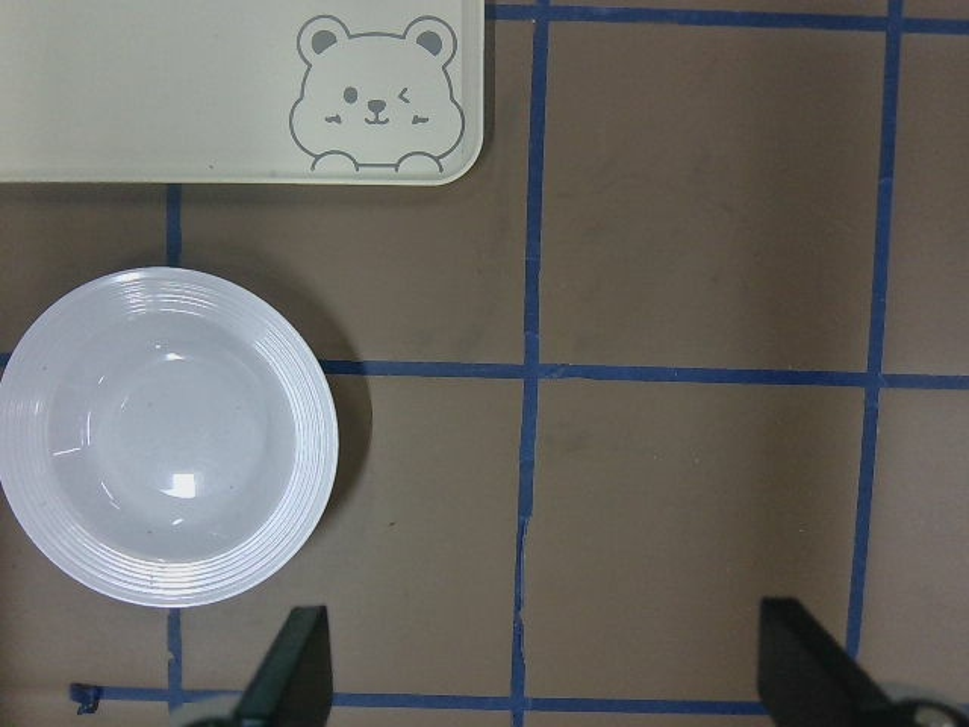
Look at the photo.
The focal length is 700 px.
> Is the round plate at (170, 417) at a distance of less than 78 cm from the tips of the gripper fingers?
Yes
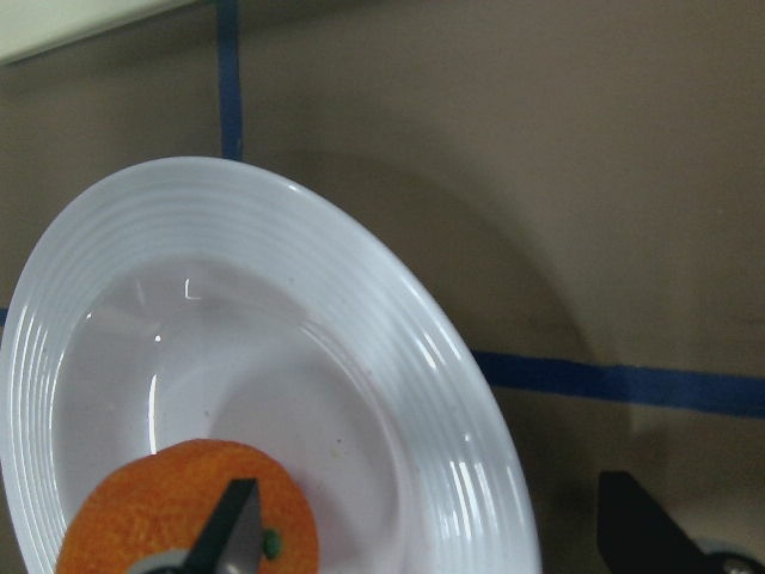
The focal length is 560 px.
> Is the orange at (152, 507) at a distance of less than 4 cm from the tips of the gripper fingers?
No
